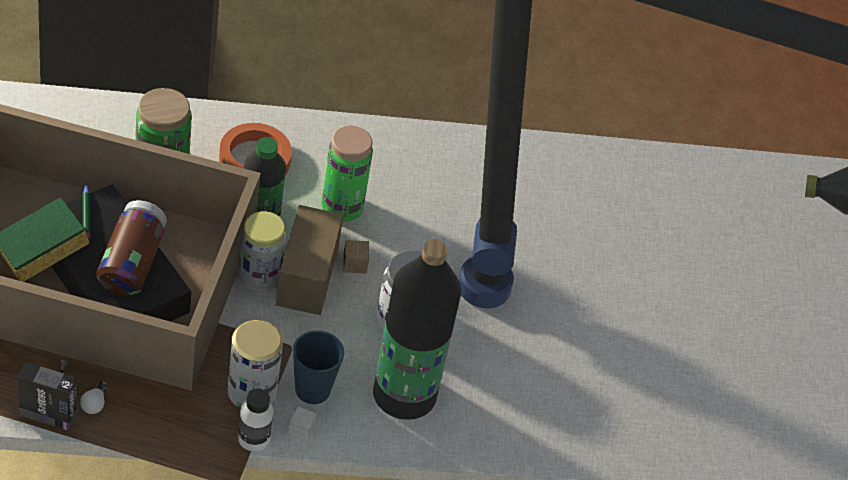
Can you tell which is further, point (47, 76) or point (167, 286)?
point (47, 76)

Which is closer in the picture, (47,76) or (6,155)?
(6,155)

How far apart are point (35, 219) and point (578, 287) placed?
2.538ft

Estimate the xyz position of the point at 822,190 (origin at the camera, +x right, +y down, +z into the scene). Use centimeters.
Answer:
(52.1, -6.5, 259.0)

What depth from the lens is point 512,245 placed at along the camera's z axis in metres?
2.737

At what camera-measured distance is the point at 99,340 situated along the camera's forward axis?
261.6 cm

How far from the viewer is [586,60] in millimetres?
4497

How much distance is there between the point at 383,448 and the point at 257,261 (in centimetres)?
31.4

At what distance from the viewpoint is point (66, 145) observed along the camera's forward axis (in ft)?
9.144

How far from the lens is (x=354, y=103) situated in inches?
169.97

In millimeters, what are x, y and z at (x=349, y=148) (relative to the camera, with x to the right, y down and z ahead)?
(-104, -128, 2769)

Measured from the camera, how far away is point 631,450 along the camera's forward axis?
268.4cm

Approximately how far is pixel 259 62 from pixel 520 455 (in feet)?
6.231

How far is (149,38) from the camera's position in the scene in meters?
3.821

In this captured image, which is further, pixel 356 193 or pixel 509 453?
pixel 356 193

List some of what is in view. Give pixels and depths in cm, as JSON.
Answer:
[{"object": "jar", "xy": [261, 251], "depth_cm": 270.1}, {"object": "bottle", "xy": [269, 174], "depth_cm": 277.6}]

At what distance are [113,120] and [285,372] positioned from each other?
516mm

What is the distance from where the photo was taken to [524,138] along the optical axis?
3.029 metres
